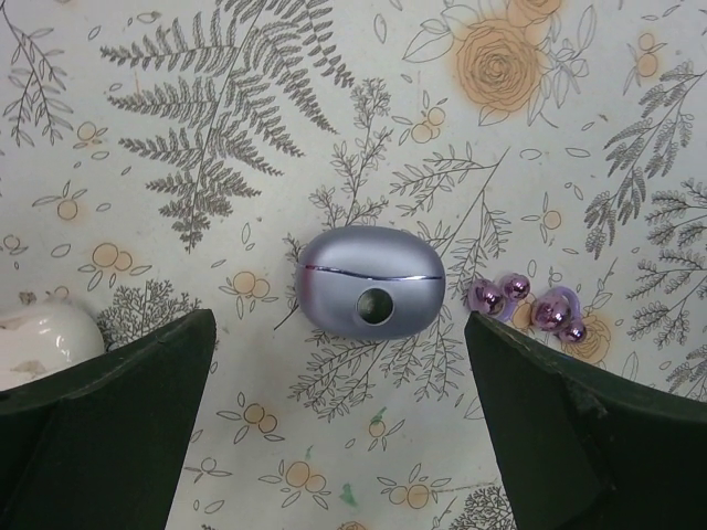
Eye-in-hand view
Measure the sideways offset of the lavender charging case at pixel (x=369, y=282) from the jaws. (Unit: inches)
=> Right 0.4 inches
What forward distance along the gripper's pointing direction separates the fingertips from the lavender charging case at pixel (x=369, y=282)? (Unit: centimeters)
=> 2.5 centimeters
